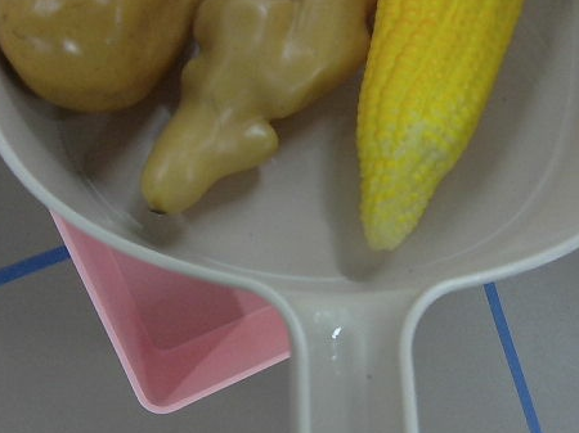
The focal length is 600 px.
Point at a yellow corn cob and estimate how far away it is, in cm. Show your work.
Location: (441, 84)
Endpoints: (365, 74), (483, 110)
Size in pixels = √((483 - 365)² + (110 - 74)²) = 123 px
True size ≈ 3.8 cm
Distance = focal length × true size / size in pixels = 600 × 3.8 / 123 = 18.5 cm
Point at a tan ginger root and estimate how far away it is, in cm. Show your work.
Location: (250, 84)
Endpoints: (197, 13), (294, 112)
Size in pixels = √((294 - 197)² + (112 - 13)²) = 139 px
True size ≈ 4.1 cm
Distance = focal length × true size / size in pixels = 600 × 4.1 / 139 = 17.7 cm
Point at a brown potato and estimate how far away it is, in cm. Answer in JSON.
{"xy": [95, 21], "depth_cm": 16.0}
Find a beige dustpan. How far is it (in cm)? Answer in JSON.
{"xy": [358, 405], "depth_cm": 13.3}
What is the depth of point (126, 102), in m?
0.18
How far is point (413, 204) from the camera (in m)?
0.18
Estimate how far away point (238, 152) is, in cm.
17.7
